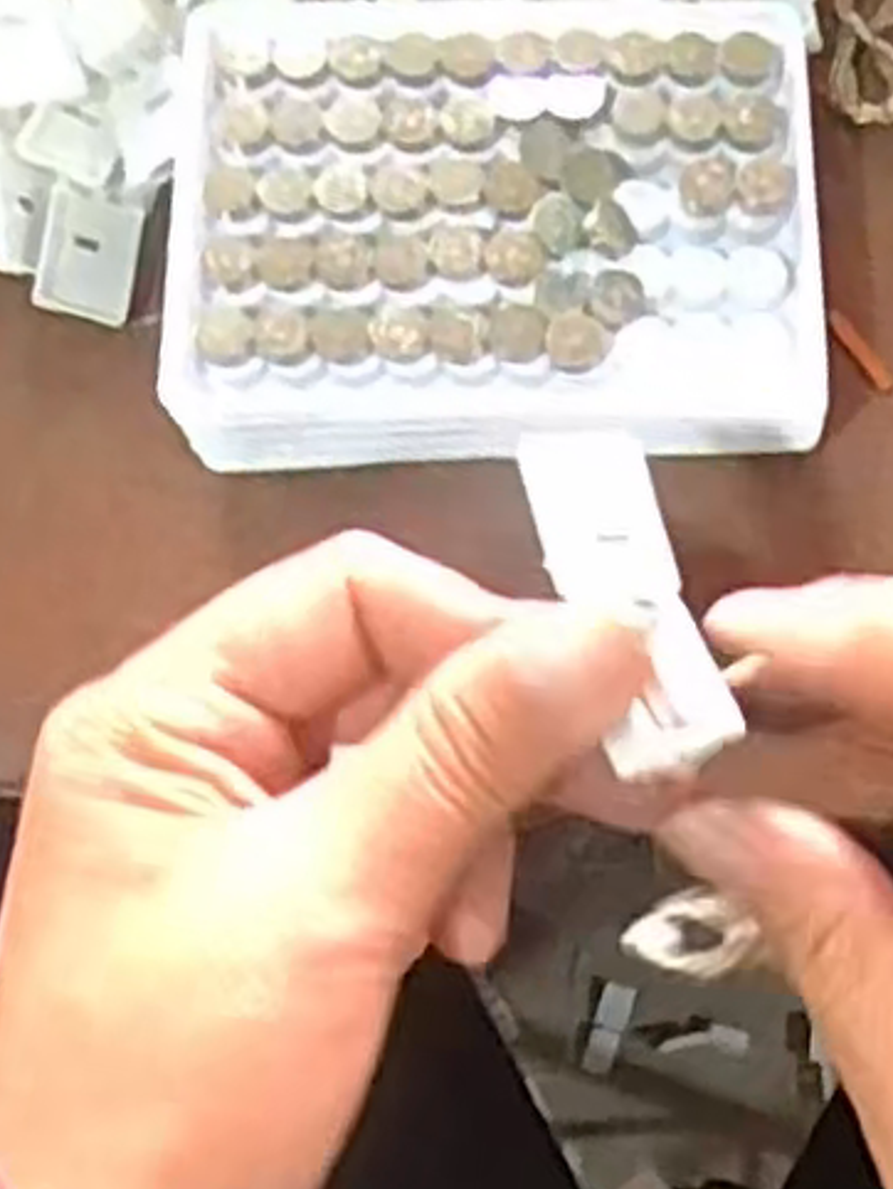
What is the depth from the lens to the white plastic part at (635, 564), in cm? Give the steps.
Edge pixels: (572, 432), (686, 773)
Physical span across the line of sight ≈ 5.6 cm
Span in the image = √((686 − 572)² + (773 − 432)²) = 360 px
Focal length ≈ 1610 px
Distance from the camera = focal length × physical span / span in the image = 1610 × 5.6 / 360 = 25.0 cm
